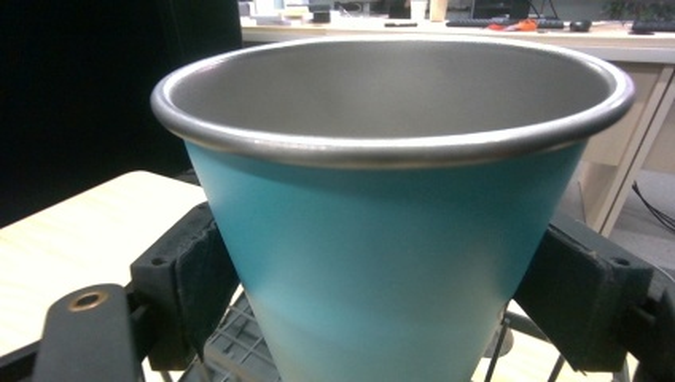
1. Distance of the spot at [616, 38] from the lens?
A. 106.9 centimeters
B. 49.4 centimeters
A
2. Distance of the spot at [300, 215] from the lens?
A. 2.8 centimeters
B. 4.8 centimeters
B
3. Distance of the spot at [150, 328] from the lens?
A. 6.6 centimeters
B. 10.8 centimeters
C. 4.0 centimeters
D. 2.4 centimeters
A
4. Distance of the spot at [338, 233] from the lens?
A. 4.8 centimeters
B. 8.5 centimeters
A
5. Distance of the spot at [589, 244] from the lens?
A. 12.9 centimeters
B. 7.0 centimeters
B
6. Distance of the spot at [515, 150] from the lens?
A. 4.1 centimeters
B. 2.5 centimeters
A
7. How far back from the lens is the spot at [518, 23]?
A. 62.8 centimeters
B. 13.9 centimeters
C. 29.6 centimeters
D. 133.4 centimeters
D
